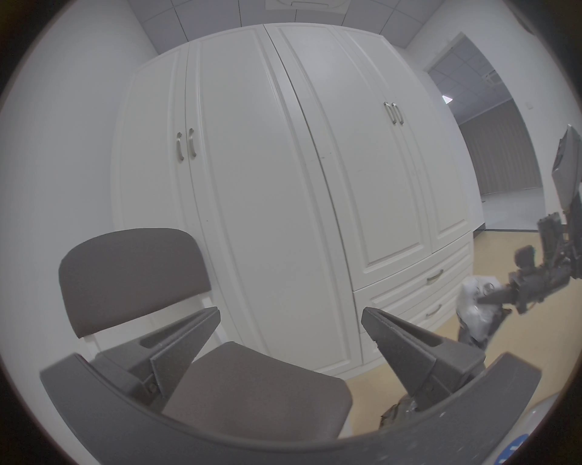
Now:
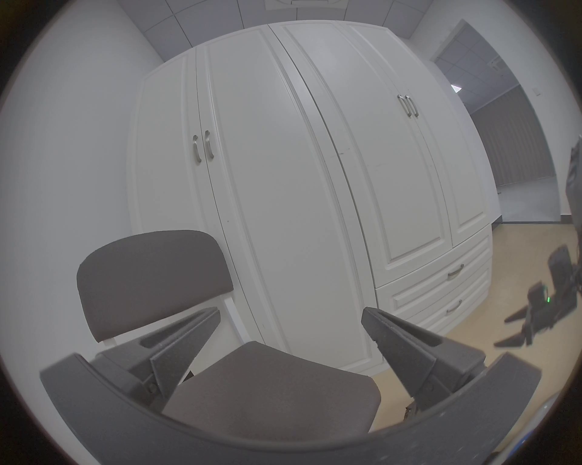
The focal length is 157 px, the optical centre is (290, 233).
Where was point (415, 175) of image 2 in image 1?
[396, 181]
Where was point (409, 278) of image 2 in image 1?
[388, 282]
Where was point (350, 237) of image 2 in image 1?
[328, 240]
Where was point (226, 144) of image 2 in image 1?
[209, 143]
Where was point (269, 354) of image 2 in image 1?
[245, 354]
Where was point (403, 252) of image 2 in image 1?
[381, 256]
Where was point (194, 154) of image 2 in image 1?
[177, 151]
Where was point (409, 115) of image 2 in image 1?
[394, 123]
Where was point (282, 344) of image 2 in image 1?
[260, 344]
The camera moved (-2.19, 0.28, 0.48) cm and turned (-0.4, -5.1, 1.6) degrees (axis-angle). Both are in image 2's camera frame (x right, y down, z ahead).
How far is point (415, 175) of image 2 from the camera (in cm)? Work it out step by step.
Match in image 1: (396, 181)
Lens distortion: too large to triangulate
Depth: about 44.1 cm
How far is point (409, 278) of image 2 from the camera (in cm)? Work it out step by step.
Match in image 1: (388, 282)
Lens distortion: too large to triangulate
Depth: about 45.2 cm
